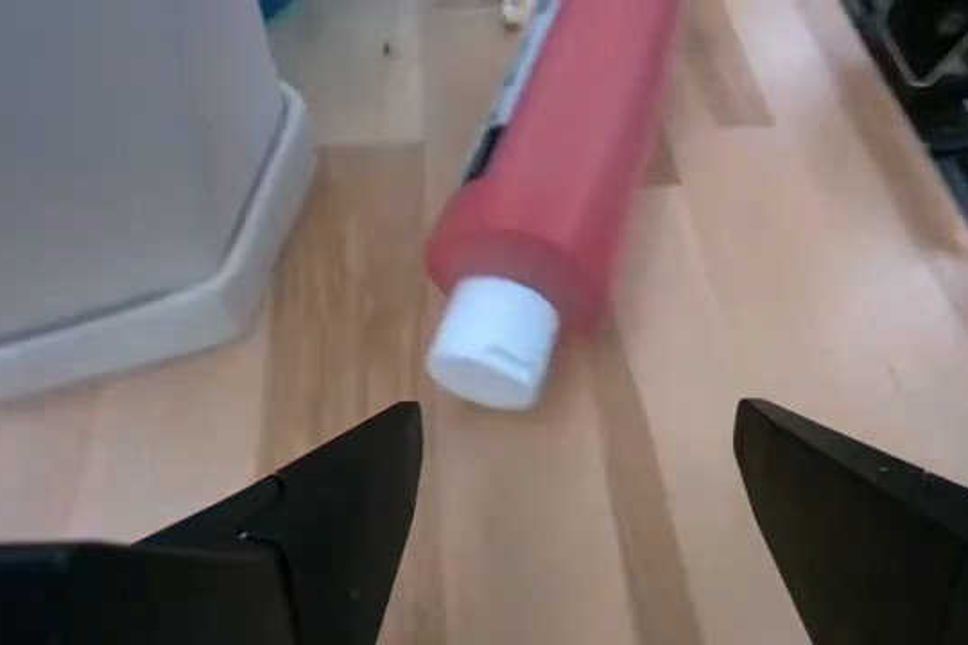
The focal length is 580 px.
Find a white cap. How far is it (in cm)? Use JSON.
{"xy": [490, 352], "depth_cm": 13.2}
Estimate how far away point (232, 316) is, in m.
0.15
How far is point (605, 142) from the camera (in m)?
0.15
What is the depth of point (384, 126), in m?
0.21
